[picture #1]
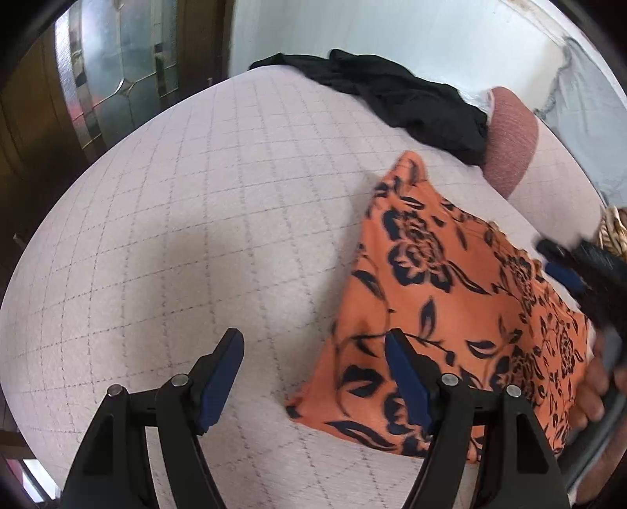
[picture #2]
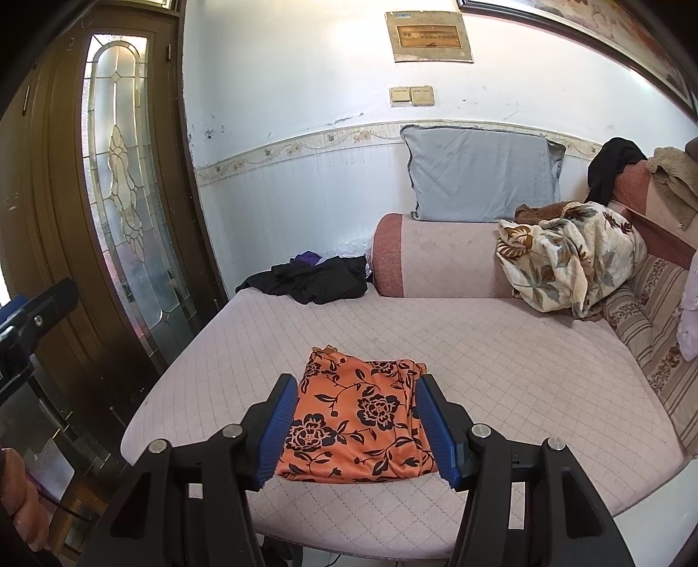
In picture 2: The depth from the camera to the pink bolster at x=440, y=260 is 0.806 m.
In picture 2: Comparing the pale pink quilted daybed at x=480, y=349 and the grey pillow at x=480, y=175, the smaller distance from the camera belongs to the pale pink quilted daybed.
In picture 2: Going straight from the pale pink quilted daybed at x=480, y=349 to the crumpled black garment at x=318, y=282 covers 0.507 m.
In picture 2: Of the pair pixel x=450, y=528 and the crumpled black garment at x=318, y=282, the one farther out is the crumpled black garment at x=318, y=282.
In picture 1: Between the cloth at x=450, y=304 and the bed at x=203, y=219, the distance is 0.206 m.
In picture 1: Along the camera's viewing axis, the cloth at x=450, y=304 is 0.164 m out.
